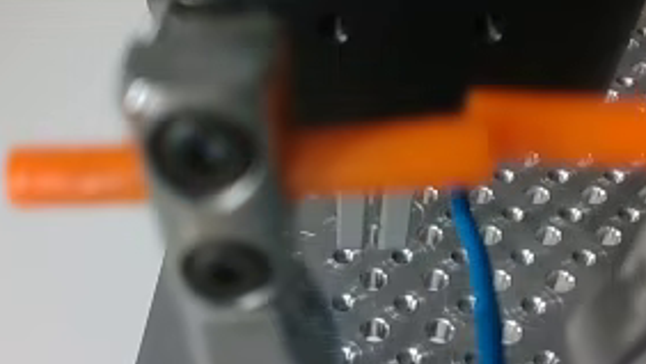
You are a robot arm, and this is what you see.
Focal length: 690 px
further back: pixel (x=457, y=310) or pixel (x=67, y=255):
pixel (x=67, y=255)
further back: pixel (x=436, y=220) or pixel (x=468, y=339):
pixel (x=436, y=220)
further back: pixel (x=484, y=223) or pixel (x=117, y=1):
pixel (x=117, y=1)
